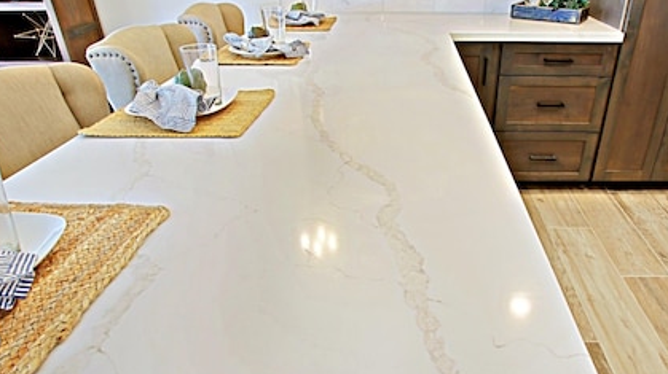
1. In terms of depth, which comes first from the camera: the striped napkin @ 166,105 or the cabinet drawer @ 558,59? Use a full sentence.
Between the striped napkin @ 166,105 and the cabinet drawer @ 558,59, the one closer to the camera is the striped napkin.
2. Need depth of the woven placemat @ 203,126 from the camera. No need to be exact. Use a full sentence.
Seen from the camera, the woven placemat @ 203,126 lies at a depth of 5 feet.
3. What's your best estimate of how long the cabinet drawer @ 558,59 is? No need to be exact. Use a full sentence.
The longest measurement of the cabinet drawer @ 558,59 is around 2 feet.
